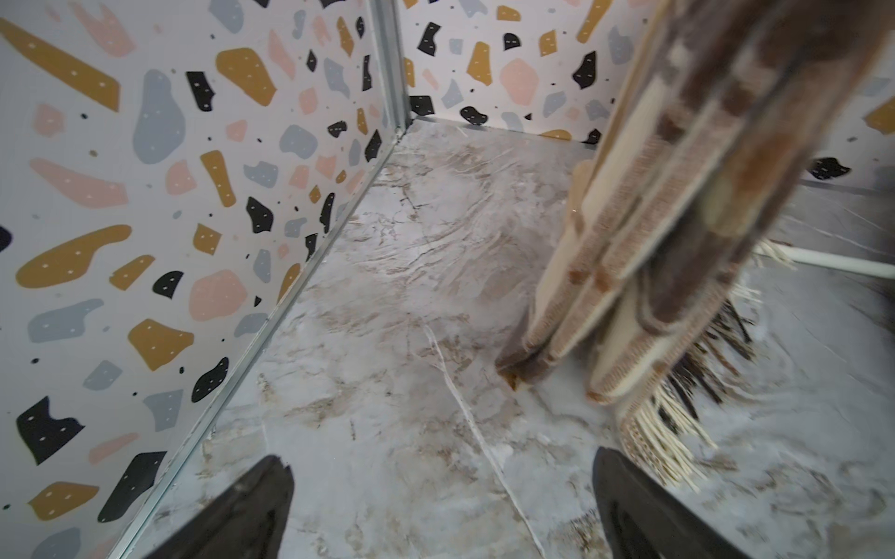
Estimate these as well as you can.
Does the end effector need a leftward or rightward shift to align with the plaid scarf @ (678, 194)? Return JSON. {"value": "right"}
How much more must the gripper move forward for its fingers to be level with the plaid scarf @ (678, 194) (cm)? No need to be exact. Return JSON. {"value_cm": 5}
